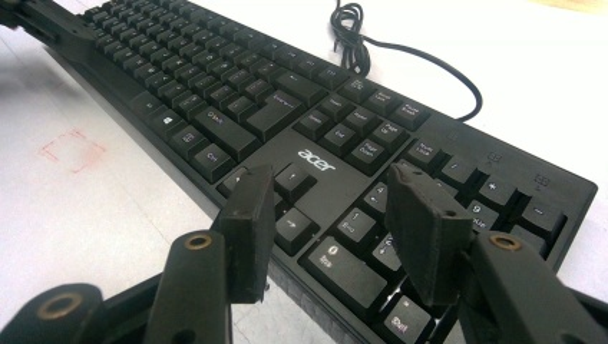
- What's the camera's distance to the black Acer keyboard located at column 287, row 108?
1. 7 inches
2. 5 inches
- 1
- Say the depth of the surface at column 36, row 175.
1. 8 inches
2. 5 inches
- 1
- The black Acer keyboard located at column 287, row 108 to the surface at column 83, row 145, how far?
1. 4 inches
2. 6 inches
- 2
- Camera-to-surface at column 101, row 261 range?
1. 26 inches
2. 6 inches
3. 52 inches
4. 13 inches
- 2
- Please tell me the depth of the surface at column 450, row 144 as seen from the camera.
1. 12 inches
2. 3 inches
3. 7 inches
- 3
- Along the viewing direction, how far away is the surface at column 83, row 145?
1. 5 inches
2. 3 inches
3. 8 inches
4. 14 inches
- 3
